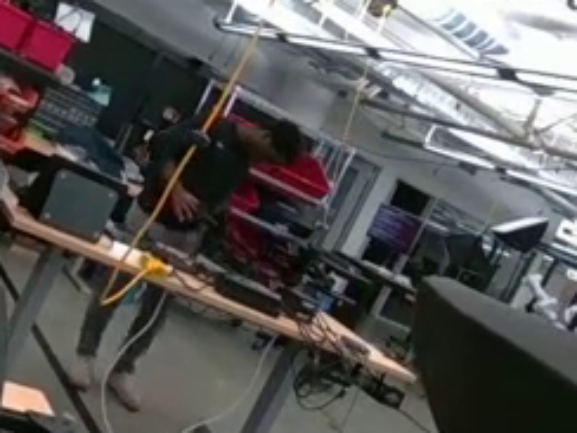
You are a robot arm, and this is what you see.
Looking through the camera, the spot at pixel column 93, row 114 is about 453 cm away.
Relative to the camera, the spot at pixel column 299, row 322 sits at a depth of 286 cm.
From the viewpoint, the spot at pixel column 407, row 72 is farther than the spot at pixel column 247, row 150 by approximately 229 cm.
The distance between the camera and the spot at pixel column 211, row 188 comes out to 303 cm.
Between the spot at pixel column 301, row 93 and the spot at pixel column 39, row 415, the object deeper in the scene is the spot at pixel column 301, row 93.
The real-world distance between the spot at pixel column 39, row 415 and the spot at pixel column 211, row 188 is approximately 220 cm.
